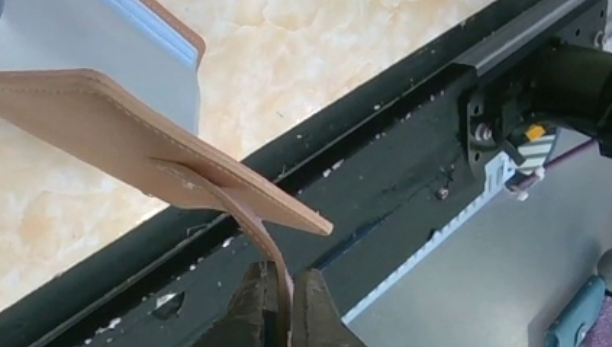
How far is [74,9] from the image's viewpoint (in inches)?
8.79

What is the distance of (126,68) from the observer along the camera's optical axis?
0.784ft

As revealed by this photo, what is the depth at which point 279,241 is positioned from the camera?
0.36 meters

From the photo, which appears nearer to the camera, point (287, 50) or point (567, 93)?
point (287, 50)

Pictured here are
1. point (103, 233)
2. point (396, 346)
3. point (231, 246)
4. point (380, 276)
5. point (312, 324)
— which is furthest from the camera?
point (396, 346)

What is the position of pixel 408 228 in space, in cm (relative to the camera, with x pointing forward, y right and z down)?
(45.3, 7.3, 4.0)

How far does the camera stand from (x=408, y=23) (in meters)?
0.38

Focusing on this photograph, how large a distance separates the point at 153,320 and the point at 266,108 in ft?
0.41

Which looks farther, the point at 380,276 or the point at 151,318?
the point at 380,276

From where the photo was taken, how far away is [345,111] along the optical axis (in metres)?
0.38

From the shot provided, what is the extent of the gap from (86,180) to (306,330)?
0.19 m

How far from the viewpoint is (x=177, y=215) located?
0.31m

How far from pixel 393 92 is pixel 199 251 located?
0.17 m

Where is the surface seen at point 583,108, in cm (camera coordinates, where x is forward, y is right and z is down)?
(46.0, 20.0, -4.7)

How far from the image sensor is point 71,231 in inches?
10.64

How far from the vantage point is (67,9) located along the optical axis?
0.22 m

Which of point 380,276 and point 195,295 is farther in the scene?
point 380,276

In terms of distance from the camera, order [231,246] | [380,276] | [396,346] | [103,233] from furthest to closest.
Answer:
[396,346], [380,276], [231,246], [103,233]

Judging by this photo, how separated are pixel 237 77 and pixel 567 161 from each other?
1.398ft

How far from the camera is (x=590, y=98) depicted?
0.46 metres

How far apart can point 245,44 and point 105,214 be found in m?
0.10

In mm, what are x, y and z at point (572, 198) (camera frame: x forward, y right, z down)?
(662, 277, 26)

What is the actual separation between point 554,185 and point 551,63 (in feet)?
0.57
